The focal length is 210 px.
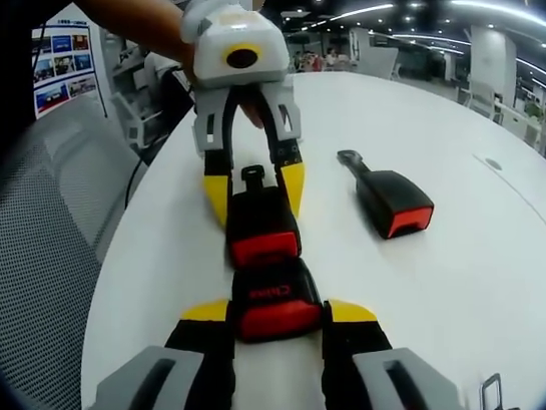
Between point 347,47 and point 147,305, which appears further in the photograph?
point 347,47

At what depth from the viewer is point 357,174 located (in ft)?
0.719

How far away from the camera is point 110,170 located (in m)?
0.287

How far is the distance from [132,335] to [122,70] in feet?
9.517

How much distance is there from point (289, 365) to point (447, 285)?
0.129m

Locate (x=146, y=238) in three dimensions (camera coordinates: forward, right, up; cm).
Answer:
(19.2, -13.2, -3.3)

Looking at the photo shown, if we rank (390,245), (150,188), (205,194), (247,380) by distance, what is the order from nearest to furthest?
(247,380)
(390,245)
(205,194)
(150,188)

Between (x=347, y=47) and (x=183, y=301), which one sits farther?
(x=347, y=47)

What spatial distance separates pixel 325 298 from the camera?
127mm

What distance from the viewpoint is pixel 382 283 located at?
0.421 feet

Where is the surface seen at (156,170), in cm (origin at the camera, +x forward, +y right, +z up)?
(32.0, -19.7, 5.9)

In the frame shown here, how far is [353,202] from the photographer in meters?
0.199

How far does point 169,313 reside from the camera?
12.6 centimetres

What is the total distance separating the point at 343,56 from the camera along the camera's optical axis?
4037 mm

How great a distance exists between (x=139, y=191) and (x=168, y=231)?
127 millimetres

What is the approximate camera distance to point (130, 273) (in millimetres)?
156

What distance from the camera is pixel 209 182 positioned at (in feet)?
0.567

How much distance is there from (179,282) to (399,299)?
16.2cm

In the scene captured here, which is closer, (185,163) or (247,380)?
(247,380)

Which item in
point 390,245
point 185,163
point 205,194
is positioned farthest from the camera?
point 185,163

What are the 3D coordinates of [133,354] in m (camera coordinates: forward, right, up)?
(0.097, -0.098, -0.104)

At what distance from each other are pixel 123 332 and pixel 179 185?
198mm

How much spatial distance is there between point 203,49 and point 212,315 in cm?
16.6
